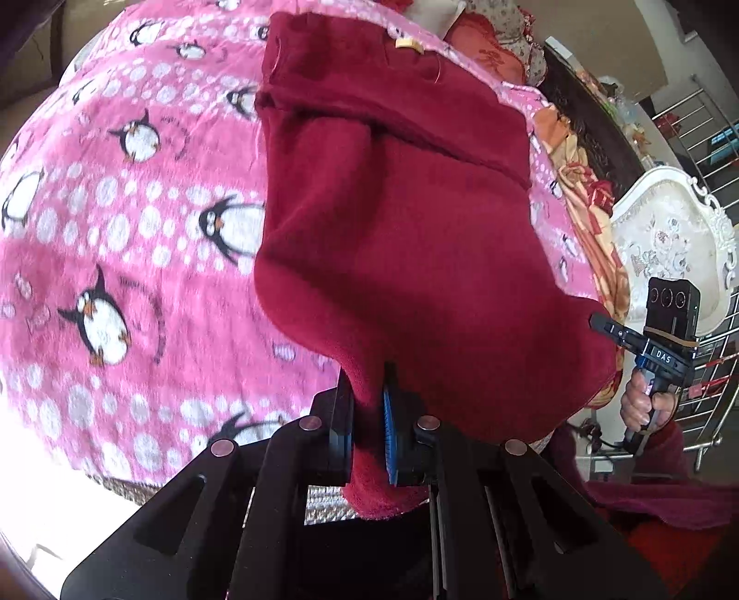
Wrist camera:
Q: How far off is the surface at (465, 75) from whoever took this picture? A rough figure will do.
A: It's about 31 cm away.
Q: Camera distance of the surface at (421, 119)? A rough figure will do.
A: It's 26 cm away.
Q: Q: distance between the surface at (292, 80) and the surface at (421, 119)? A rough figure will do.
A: Approximately 14 cm.
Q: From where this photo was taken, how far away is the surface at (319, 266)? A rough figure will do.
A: 16 cm from the camera.
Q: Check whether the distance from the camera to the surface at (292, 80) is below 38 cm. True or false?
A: True.
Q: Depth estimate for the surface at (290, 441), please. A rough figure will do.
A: Somewhere near 7 cm.
